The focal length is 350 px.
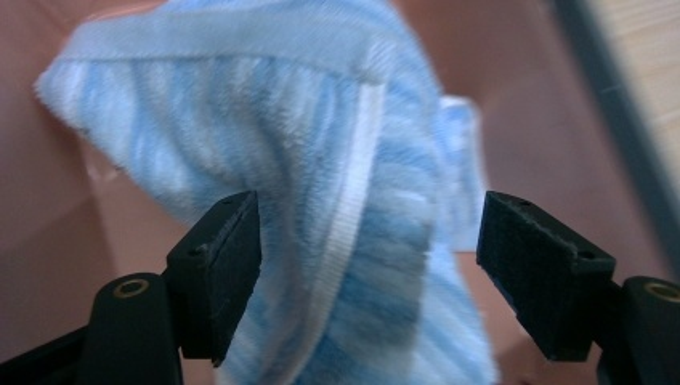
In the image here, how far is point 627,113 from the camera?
9.04 inches

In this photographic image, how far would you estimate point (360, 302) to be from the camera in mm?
100

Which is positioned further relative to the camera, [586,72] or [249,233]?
[586,72]

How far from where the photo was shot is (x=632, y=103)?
232 mm

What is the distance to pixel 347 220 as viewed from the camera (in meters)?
0.095

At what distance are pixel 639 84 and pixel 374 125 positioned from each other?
247 millimetres

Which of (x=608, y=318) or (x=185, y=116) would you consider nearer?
(x=608, y=318)

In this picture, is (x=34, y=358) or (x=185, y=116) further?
(x=185, y=116)

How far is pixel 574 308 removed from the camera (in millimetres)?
68

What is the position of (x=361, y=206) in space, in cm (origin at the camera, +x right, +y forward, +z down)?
(0.6, 9.5, 0.4)

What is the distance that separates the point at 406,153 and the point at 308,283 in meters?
0.046

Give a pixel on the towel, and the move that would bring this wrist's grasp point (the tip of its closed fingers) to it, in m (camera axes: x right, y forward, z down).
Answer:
[335, 161], offset (-0.011, -0.018, -0.016)

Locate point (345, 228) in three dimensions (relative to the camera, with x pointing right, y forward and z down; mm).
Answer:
(1, 96, 10)

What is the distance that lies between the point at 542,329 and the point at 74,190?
0.167m

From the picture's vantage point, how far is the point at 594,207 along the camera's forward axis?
21.2 cm

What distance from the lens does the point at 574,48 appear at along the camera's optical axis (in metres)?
0.231

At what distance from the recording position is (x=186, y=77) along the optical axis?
4.33 inches

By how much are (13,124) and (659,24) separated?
0.378 m
